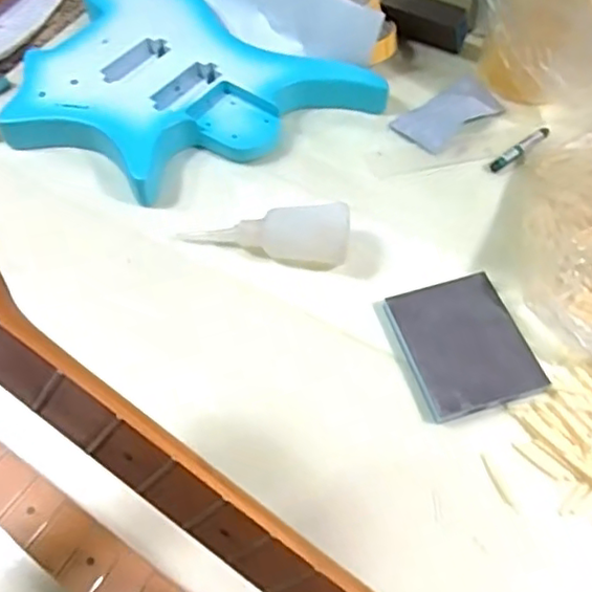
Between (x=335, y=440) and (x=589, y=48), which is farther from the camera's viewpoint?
(x=589, y=48)

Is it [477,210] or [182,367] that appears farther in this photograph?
[477,210]

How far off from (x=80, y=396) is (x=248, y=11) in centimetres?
64.2

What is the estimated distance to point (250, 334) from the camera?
23.20 inches

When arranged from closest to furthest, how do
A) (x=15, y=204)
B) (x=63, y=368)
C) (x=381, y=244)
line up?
(x=63, y=368), (x=381, y=244), (x=15, y=204)

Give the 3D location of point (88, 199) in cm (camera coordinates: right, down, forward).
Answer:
(-22.5, -10.4, 70.1)

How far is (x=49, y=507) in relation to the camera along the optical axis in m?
0.48

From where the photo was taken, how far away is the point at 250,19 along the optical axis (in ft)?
2.66

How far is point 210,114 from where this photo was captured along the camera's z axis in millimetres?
708

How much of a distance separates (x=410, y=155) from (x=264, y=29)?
268mm

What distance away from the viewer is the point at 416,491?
50.5cm

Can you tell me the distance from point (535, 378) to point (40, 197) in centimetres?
54.1

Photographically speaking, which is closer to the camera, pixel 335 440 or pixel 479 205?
pixel 335 440

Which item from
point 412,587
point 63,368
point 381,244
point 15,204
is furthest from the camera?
point 15,204

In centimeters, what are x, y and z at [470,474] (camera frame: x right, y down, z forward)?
(13.5, 13.7, 51.3)

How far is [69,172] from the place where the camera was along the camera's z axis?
0.72 m

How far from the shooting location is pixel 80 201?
2.303ft

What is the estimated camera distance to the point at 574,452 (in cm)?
51.9

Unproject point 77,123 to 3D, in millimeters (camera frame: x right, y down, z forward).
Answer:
(-236, -186, 694)

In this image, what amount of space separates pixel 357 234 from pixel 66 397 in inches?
15.10

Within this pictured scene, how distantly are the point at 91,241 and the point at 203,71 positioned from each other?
232 mm

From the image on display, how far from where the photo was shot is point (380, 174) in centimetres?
69.3

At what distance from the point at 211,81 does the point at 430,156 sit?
25.8 cm
